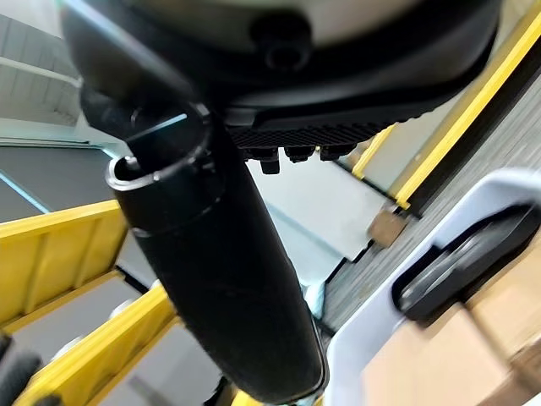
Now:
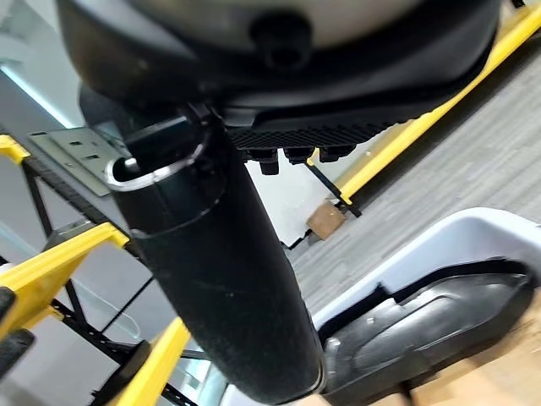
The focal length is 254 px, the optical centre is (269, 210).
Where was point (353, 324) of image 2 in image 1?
[420, 276]
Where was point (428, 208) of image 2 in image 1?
hidden
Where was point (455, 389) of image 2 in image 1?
[493, 287]
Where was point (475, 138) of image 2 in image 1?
[523, 123]
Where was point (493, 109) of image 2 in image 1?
[536, 93]
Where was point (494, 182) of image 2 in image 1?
out of view
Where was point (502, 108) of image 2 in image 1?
out of view
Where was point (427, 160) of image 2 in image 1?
[480, 153]
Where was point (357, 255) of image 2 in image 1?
hidden
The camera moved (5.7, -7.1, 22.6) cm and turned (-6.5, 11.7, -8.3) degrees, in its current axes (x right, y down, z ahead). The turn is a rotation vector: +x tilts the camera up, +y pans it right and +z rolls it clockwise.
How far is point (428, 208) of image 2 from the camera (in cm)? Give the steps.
In image 1: hidden, so can't triangulate
Estimated depth ≈ 118.1 cm
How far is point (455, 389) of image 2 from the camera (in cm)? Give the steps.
In image 1: (493, 287)
Lens distortion: small
Corrected for the turn = (493, 287) rotated by (6.5, -11.7, 8.3) degrees = (400, 271)
Disparity in y = 271 − 389 = -118 px
Pixels from centre = 271 − 210 = 61 px
Depth = (focal length × move down − pixels from centre × move ahead) ÷ disparity = (254 × (-7.1) − 61 × 22.6) ÷ (-118) = (-1803.4 − 1378.6) ÷ (-118) = -3182 ÷ (-118) = 27.0 cm
